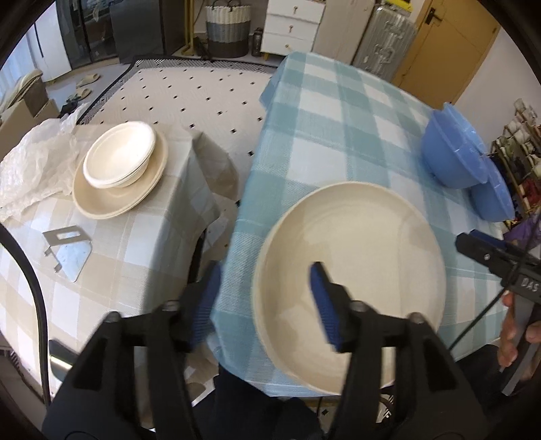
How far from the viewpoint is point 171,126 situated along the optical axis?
16.66 inches

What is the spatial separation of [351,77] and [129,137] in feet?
1.973

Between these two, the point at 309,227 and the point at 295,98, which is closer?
the point at 309,227

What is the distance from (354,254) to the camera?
0.233 metres

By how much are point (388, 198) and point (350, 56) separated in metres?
1.668

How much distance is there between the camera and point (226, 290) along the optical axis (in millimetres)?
203

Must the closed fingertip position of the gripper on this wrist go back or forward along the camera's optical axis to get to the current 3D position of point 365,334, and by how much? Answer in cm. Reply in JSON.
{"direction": "back", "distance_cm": 7.3}

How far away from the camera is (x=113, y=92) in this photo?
1096mm

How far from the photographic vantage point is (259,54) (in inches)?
57.79

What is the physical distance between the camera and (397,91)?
521 mm

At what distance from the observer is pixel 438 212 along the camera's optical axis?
302 mm

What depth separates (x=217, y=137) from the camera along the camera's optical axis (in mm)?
991

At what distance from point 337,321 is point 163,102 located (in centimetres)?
142.2

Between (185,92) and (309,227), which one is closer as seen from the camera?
(309,227)

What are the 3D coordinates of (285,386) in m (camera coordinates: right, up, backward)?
(0.021, -0.183, -0.161)

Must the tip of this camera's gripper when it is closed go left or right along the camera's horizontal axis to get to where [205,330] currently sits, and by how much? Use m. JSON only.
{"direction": "left", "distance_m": 0.026}

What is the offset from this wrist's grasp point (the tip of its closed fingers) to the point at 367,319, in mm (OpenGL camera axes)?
(39, -6, 65)

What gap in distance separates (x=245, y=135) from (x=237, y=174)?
417 mm

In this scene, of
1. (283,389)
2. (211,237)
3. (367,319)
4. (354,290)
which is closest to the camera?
(367,319)

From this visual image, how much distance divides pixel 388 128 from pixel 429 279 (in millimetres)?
341

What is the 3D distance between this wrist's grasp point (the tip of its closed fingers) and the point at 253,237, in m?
0.103

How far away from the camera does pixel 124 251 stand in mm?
292

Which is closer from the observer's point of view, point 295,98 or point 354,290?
point 354,290

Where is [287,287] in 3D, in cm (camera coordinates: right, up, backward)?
(2.2, -7.6, -20.1)

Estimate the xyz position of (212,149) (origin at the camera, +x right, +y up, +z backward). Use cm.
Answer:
(-14.1, 16.5, -52.0)

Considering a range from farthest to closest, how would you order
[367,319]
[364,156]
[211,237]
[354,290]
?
[211,237]
[364,156]
[354,290]
[367,319]

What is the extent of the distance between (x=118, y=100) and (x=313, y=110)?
1490mm
